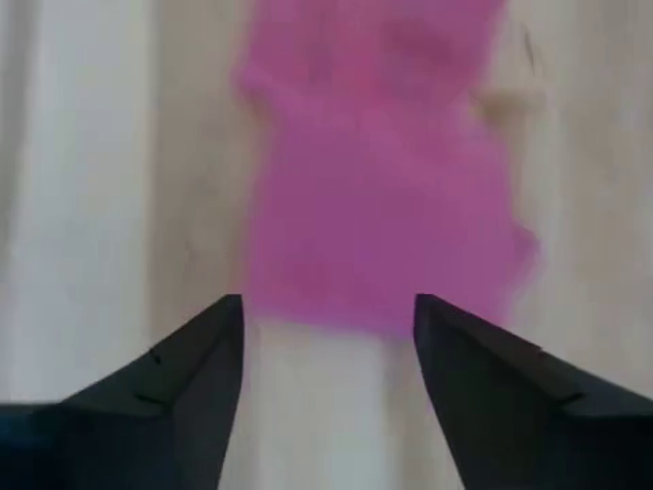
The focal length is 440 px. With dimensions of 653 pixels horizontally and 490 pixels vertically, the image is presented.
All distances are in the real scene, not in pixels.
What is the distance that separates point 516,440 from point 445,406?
0.079ft

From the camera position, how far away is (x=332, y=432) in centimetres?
17.3

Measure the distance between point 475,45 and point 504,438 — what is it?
160 mm

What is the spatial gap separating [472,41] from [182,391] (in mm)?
179

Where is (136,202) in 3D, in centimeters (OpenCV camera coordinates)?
(-7.3, -1.6, 16.3)

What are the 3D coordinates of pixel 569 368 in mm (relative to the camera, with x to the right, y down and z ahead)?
(37, 19, 71)

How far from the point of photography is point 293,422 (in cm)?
17.0

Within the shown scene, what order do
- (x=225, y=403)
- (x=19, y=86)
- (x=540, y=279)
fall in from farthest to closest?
(x=540, y=279)
(x=19, y=86)
(x=225, y=403)

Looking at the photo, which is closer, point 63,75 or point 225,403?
point 225,403

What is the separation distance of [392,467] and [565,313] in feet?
0.305

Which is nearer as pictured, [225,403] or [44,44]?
[225,403]

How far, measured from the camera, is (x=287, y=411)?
169 millimetres

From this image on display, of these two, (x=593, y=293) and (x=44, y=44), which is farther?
(x=593, y=293)

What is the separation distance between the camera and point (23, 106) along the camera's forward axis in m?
0.157

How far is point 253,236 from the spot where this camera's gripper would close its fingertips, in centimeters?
6.9

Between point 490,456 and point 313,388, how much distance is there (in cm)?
10.1

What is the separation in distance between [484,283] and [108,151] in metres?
0.156

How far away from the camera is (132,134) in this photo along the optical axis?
0.535ft

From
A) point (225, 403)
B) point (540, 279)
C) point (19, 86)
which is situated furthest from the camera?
point (540, 279)

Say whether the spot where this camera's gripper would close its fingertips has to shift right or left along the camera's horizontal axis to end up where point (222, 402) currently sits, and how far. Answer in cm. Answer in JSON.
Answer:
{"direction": "left", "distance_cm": 2.2}

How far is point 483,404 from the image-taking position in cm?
7.9

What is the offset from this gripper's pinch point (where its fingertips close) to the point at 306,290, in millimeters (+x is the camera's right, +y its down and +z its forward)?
(-10, 0, 60)

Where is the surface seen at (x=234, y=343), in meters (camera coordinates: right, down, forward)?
(-0.019, 0.020, 0.089)

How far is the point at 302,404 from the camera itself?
0.560 feet

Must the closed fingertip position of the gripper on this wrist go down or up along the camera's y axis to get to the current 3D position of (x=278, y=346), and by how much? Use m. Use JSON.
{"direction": "down", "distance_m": 0.021}

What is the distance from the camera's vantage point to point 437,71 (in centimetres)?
18.0

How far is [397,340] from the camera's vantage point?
17.7cm
